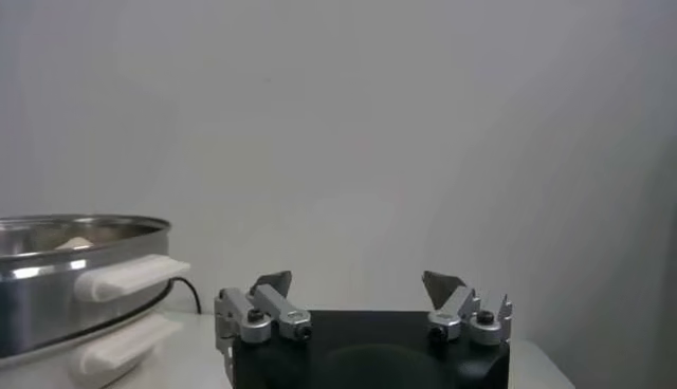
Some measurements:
[INFO] sensor-to-pixel [470, 139] distance: 0.634m
[INFO] distance between pixel [470, 139] and pixel [81, 202]: 0.811m
[INFO] pixel [113, 330] compared to pixel [513, 33], nearer: pixel [113, 330]
[INFO] pixel [402, 61] depth from viewpoint: 0.639m
